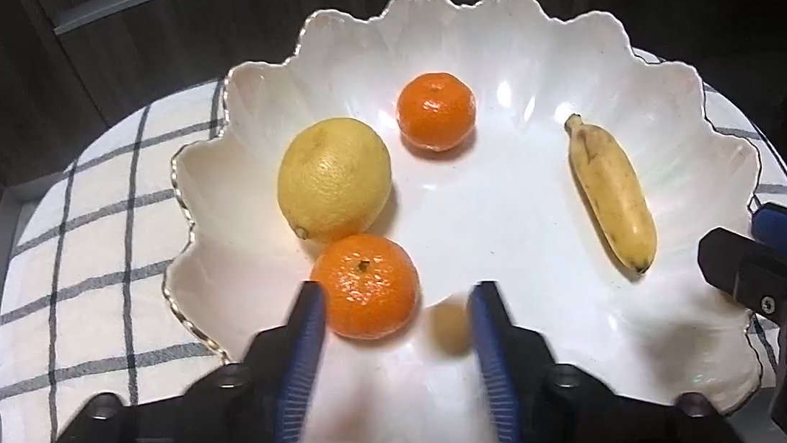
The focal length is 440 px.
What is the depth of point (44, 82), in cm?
62.8
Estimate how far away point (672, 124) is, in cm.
22.2
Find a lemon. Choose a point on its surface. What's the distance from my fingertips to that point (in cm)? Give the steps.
Where the fingertips would meet: pixel (397, 296), depth ≈ 13.1 cm
Lemon: pixel (337, 164), depth ≈ 19.3 cm
Ahead = object depth − fingertip depth = 19.3 − 13.1 = 6.2 cm
Right of the fingertips ≈ -2.6 cm
Down from the fingertips ≈ -4.2 cm
Total distance = √(ahead² + right² + down²) = √(6.2² + (-2.6)² + (-4.2)²) = 7.9 cm
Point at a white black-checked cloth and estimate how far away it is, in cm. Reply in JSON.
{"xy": [88, 323], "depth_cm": 20.5}
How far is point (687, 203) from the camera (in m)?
0.207
